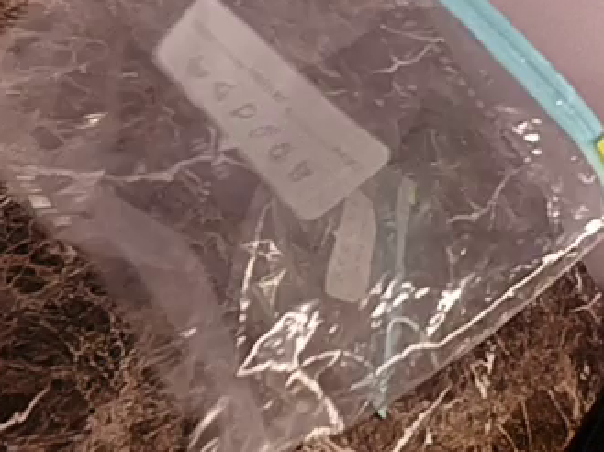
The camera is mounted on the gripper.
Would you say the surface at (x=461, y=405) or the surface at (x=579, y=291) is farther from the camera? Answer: The surface at (x=579, y=291).
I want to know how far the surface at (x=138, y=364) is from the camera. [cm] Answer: 30.7 centimeters.
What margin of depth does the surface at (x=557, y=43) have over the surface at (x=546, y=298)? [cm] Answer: 10.8 centimeters.
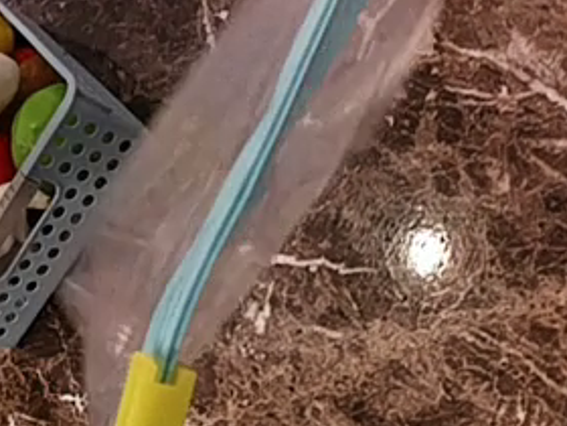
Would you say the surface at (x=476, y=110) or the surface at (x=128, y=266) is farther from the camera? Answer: The surface at (x=128, y=266).
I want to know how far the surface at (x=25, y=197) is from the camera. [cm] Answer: 39.3 centimeters.
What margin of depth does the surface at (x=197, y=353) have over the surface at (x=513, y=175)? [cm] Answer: 6.9 centimeters.
